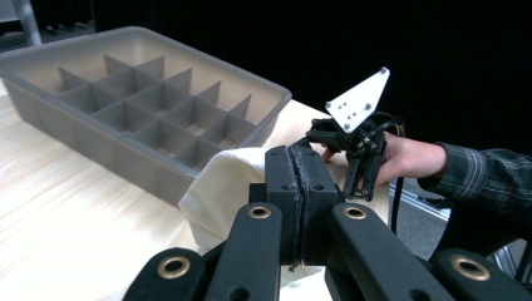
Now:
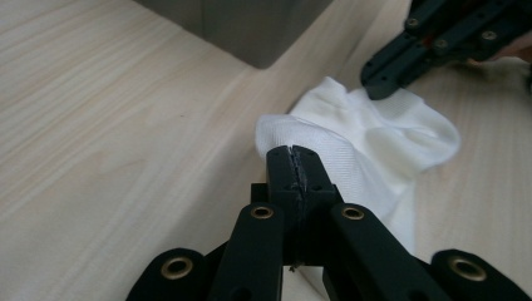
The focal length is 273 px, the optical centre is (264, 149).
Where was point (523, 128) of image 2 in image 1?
hidden
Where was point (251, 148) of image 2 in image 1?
hidden
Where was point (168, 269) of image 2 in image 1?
on the gripper
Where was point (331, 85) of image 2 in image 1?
hidden
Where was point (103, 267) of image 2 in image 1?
out of view
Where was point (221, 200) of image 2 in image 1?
out of view
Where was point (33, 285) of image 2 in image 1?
out of view
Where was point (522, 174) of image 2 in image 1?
hidden
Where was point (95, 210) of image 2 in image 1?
out of view
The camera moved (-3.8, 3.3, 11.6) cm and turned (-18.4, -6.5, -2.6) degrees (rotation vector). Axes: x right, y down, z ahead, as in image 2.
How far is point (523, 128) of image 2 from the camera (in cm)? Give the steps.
In image 1: hidden, so can't triangulate
Depth: about 22.7 cm
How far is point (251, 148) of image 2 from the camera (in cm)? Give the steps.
In image 1: hidden, so can't triangulate
Depth: about 16.8 cm
